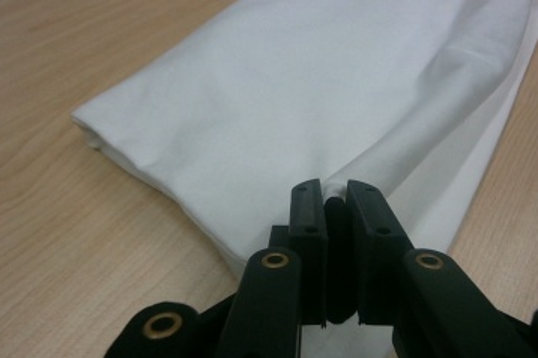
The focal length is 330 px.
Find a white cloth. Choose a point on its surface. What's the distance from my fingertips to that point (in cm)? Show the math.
Where the fingertips would meet: pixel (330, 199), depth ~ 11.2 cm
White cloth: pixel (334, 91), depth ~ 19.1 cm
Forward = object depth - fingertip depth = 19.1 - 11.2 = 7.9 cm
Right of the fingertips ~ 1.0 cm
Down from the fingertips ~ -5.9 cm
Total distance = sqrt(forward**2 + right**2 + down**2) = sqrt(7.9**2 + 1.0**2 + (-5.9)**2) = 9.9 cm
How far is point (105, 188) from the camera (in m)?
0.155
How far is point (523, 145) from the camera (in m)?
0.171
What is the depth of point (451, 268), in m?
0.066
